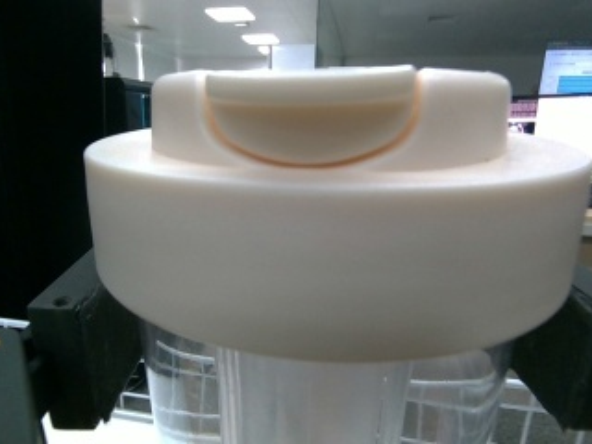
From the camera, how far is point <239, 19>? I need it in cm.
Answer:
348 centimeters.
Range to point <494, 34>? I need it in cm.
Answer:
312 centimeters.
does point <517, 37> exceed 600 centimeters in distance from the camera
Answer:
No.
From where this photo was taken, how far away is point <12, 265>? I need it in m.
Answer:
1.15 meters.
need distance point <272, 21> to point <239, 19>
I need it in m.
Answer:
0.30 meters.
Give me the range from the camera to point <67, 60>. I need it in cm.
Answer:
108 centimeters.
